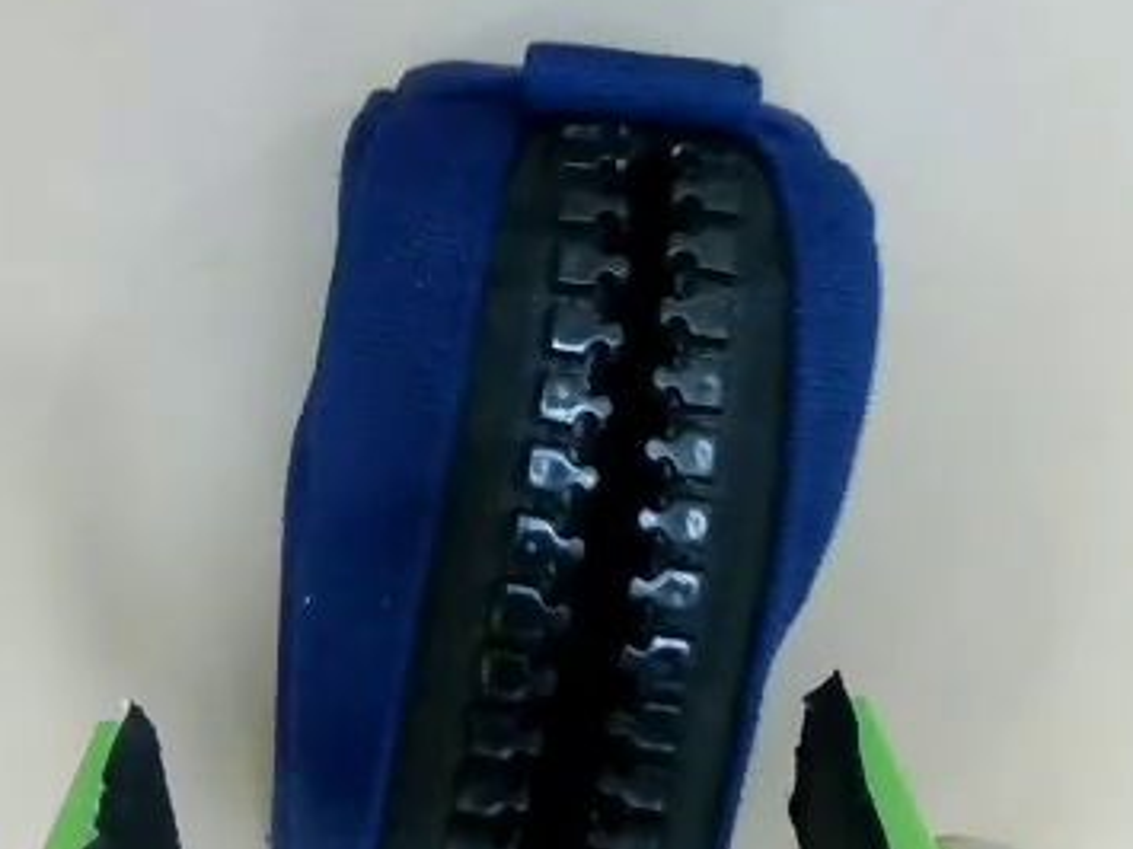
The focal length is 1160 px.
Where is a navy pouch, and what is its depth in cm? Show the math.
Location: (585, 403)
Endpoints: (286, 558), (777, 645)
Size in the image = √((777 − 286)² + (645 − 558)²) = 499 px
Actual size ≈ 5.8 cm
Depth = focal length × actual size ÷ size in the image = 1160 × 5.8 ÷ 499 = 13.5 cm
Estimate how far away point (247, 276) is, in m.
0.21
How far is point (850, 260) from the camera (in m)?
0.13
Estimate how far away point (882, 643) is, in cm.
23.2
